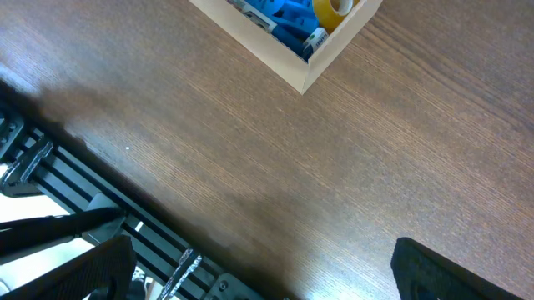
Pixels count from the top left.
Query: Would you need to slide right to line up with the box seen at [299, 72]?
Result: yes
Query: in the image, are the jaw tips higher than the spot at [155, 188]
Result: No.
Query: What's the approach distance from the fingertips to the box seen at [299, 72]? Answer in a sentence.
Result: Counting only the direction the gripper points, the box seen at [299, 72] is ahead of the jaw tips by 19.7cm.
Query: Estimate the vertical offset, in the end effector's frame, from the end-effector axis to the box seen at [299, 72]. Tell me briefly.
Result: It's 3.0cm up.
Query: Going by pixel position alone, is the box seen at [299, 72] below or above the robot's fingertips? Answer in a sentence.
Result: The box seen at [299, 72] appears above the robot's fingertips in the image.
